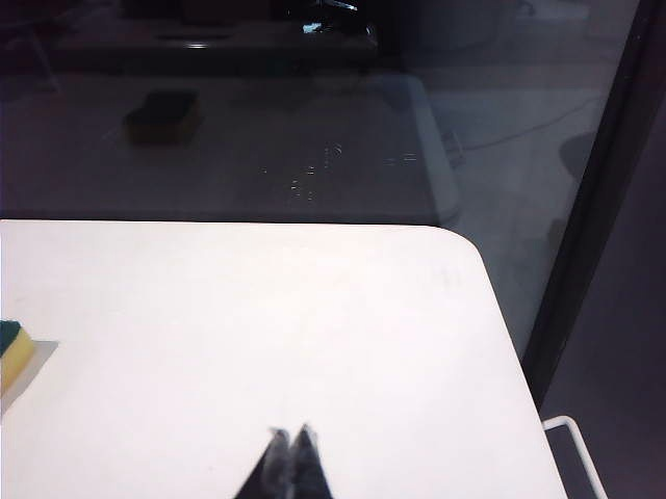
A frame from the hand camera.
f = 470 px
the sponge at (17, 347) camera depth	30.1 cm
sideways offset of the sponge at (17, 347) from fingertips	19.8 cm to the left
